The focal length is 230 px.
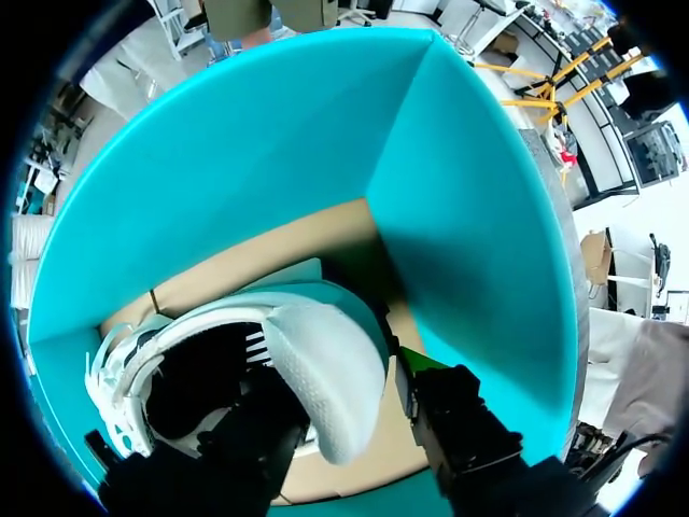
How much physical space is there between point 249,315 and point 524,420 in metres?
0.12

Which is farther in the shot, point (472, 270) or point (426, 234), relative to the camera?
point (426, 234)

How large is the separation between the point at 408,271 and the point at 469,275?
0.07 meters

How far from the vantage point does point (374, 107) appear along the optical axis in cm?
6.6

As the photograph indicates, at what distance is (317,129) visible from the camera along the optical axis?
2.71 inches

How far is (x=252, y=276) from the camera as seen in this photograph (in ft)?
0.51

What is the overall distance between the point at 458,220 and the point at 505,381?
75 mm

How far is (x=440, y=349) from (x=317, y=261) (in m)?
0.10

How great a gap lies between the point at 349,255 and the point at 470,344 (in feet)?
0.34

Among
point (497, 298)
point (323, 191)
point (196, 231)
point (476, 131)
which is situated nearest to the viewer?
point (476, 131)

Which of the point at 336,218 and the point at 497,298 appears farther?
the point at 336,218

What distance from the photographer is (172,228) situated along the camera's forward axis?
80 mm

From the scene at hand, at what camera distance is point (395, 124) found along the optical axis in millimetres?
82

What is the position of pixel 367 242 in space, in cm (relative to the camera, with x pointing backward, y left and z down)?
(-16.9, -0.5, -1.7)

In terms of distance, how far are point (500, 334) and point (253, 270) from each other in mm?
158

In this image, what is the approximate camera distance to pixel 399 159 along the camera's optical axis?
0.315ft

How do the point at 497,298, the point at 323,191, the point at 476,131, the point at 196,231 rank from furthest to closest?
the point at 323,191
the point at 196,231
the point at 497,298
the point at 476,131

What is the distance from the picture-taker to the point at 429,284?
125 millimetres

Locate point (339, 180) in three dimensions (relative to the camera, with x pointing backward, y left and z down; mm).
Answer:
(-124, 13, -49)

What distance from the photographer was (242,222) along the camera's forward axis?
0.12 metres

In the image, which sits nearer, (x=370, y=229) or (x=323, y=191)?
(x=323, y=191)

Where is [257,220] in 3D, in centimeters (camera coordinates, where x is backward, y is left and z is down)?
(-12.9, 6.4, -2.8)

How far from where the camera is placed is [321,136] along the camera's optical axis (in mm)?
74
